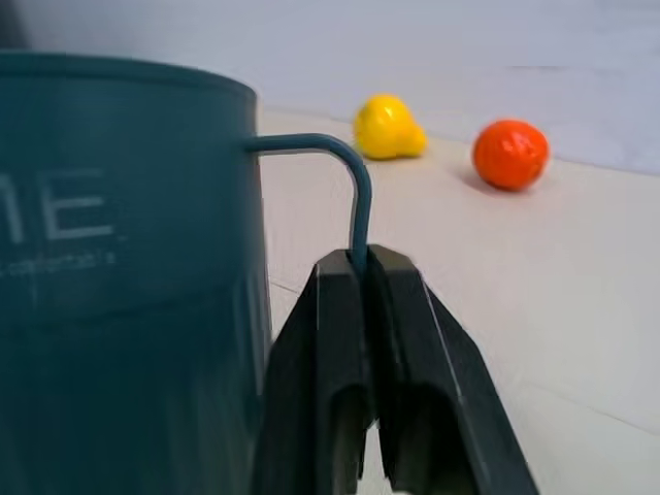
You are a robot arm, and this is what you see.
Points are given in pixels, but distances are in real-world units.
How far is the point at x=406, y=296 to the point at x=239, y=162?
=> In the real scene, the point at x=406, y=296 and the point at x=239, y=162 are separated by 0.044 m, point to point.
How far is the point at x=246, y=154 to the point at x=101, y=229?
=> In the real scene, the point at x=246, y=154 and the point at x=101, y=229 are separated by 0.035 m, point to point.
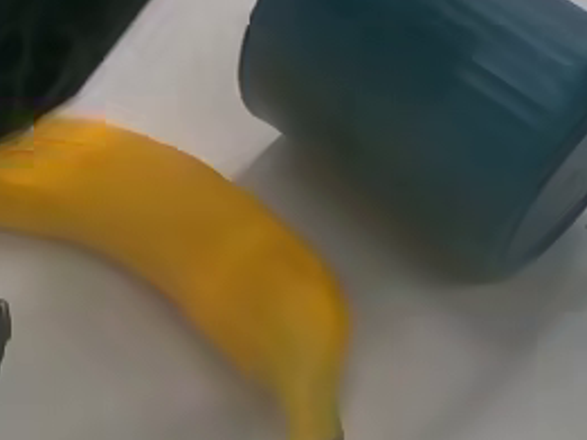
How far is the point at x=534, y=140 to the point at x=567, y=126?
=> In the real scene, the point at x=534, y=140 and the point at x=567, y=126 are separated by 0.009 m, point to point.
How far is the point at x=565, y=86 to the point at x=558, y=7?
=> In the real scene, the point at x=565, y=86 and the point at x=558, y=7 are separated by 0.031 m, point to point.
